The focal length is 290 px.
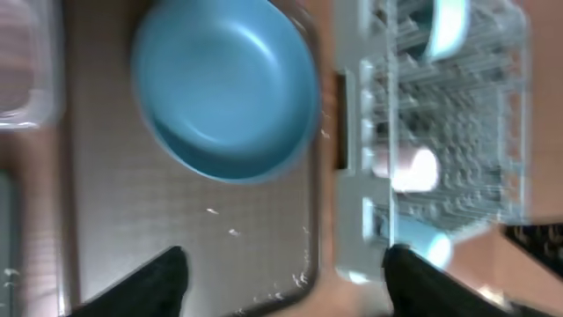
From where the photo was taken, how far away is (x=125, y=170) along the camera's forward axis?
0.281m

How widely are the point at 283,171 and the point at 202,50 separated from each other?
17.8cm

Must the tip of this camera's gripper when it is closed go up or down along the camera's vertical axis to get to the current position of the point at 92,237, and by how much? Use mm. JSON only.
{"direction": "down", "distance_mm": 40}

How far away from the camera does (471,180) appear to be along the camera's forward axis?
2.140ft

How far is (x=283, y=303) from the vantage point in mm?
387

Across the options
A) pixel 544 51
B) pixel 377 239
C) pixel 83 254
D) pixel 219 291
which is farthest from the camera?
pixel 544 51

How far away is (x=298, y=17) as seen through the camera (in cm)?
39.3

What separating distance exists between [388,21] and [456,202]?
450 mm

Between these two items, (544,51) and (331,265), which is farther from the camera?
(544,51)

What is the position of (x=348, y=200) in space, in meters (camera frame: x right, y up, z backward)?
(0.095, -0.060, -0.419)

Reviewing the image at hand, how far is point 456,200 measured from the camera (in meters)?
0.625

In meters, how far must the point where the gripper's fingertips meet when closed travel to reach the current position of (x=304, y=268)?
0.342

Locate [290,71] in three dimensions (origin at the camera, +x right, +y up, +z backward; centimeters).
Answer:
(0.9, 10.9, -35.9)

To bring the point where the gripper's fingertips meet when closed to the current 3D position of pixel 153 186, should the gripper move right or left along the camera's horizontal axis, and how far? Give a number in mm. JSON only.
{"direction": "left", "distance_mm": 134}

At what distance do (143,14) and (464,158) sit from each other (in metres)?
0.670

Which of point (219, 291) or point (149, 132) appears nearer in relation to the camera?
point (149, 132)

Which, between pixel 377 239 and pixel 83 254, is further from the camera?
pixel 377 239

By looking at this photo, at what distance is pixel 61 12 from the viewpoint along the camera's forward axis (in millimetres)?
250

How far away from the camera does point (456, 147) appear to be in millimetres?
621

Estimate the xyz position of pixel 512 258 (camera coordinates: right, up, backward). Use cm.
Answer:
(62.0, -26.9, -76.6)

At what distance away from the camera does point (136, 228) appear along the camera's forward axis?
288 mm

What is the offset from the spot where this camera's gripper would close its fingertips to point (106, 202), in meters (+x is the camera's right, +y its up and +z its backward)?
(-0.169, -0.009, -0.178)

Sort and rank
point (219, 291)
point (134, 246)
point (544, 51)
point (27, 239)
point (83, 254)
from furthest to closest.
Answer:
point (544, 51) → point (219, 291) → point (134, 246) → point (83, 254) → point (27, 239)

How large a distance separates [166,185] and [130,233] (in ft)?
0.191

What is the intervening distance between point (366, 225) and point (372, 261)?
0.155ft

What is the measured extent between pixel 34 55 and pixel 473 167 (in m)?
0.785

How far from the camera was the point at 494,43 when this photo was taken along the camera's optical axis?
64.3cm
